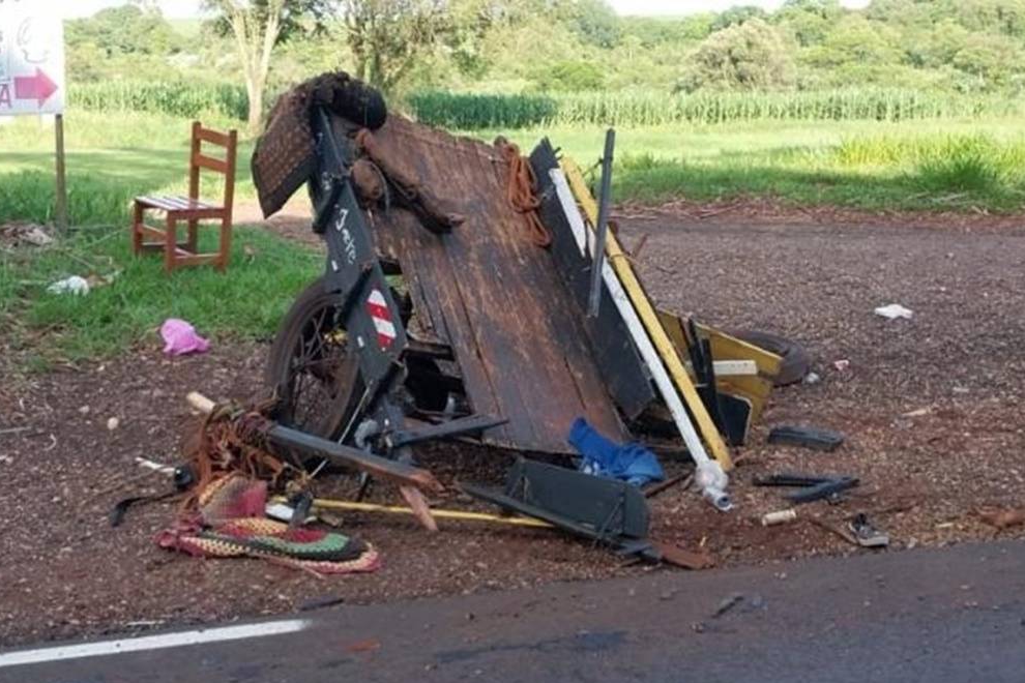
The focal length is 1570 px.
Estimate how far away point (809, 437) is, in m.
7.730
